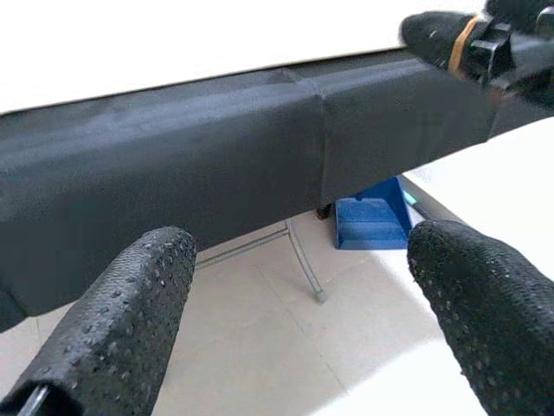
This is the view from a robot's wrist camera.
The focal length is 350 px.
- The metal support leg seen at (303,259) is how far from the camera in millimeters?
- The depth is 999 millimeters.
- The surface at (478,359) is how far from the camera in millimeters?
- The depth is 70 millimeters.
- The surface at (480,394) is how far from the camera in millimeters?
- The depth is 70 millimeters.
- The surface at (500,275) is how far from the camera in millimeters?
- The depth is 67 millimeters.
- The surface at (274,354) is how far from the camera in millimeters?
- The depth is 856 millimeters.
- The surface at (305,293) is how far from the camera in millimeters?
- The depth is 979 millimeters.
